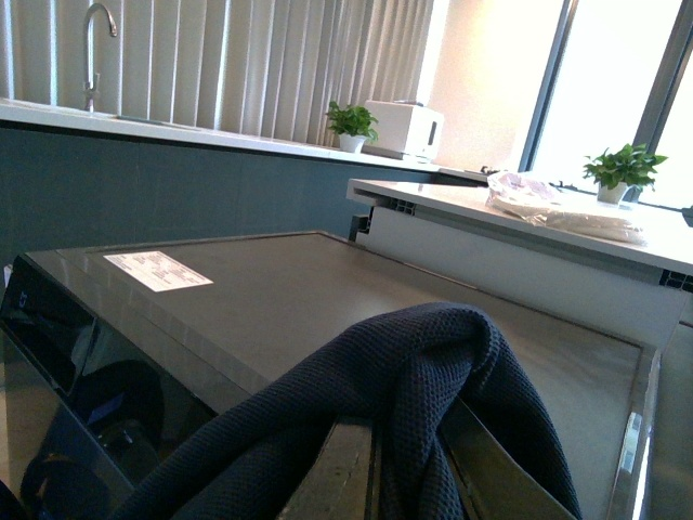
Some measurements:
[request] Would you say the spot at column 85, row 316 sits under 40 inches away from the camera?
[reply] yes
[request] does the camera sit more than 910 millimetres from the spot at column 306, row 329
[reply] no
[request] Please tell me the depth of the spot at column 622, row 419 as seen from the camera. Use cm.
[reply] 37.4 centimetres
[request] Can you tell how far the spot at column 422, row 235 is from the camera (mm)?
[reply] 753 millimetres
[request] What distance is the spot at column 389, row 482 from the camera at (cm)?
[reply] 6.7 centimetres
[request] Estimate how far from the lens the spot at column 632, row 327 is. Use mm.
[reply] 583 millimetres
